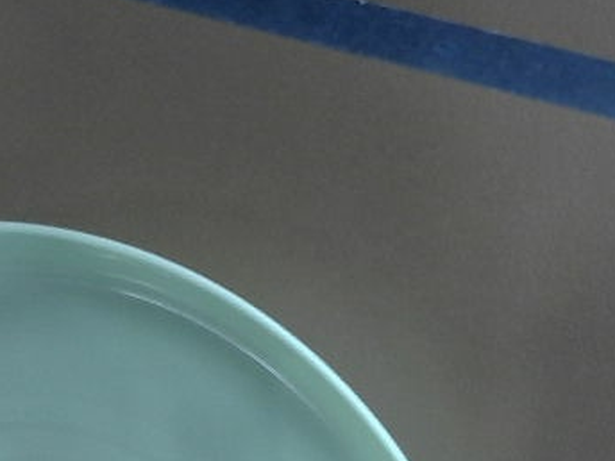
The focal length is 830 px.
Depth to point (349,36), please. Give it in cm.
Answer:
15.7 cm.
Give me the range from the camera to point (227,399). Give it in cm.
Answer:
15.8 cm.
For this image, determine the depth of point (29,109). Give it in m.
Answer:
0.168 m.
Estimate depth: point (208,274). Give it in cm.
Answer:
16.2 cm.
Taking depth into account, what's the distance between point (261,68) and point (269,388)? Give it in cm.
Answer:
6.1 cm.
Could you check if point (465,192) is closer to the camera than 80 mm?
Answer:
No.
